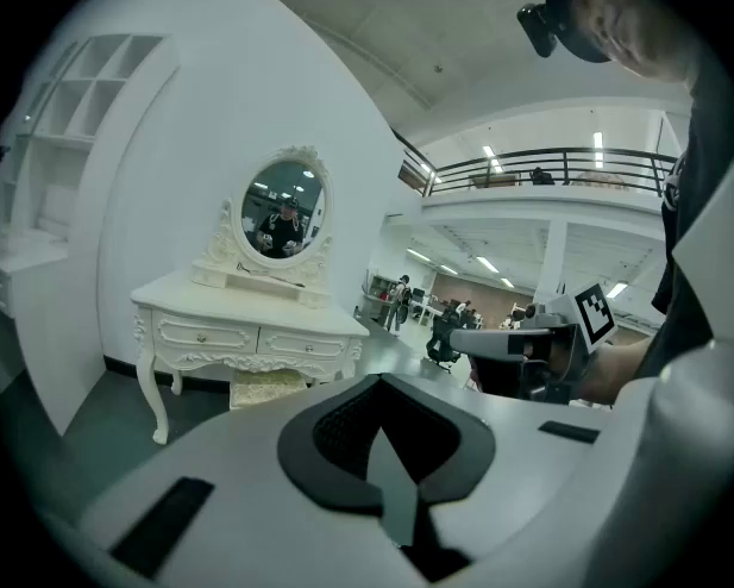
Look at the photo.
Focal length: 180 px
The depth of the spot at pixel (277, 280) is 89 centimetres.
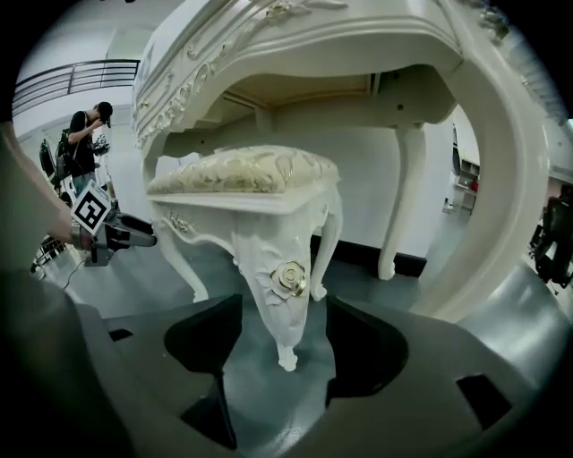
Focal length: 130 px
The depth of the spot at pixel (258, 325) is 36 centimetres.
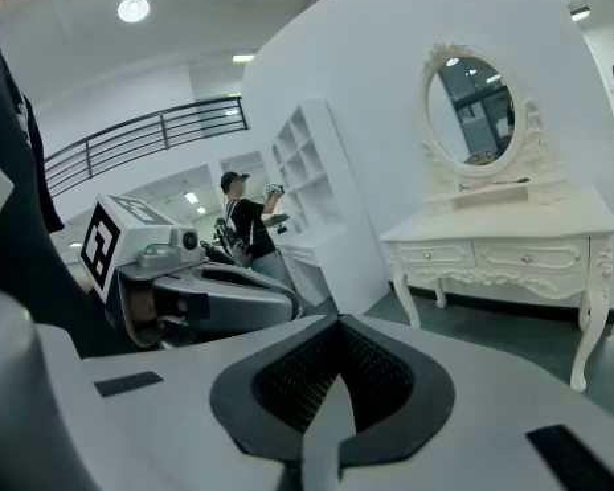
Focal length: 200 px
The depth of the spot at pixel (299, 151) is 163 centimetres.
